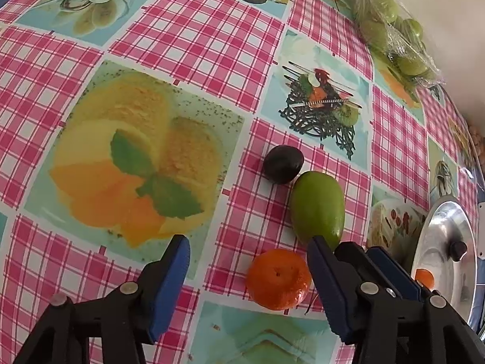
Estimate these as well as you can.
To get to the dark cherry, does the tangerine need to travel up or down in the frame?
Up
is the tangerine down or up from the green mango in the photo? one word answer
Down
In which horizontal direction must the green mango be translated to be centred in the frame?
Left
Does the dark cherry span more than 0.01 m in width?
Yes
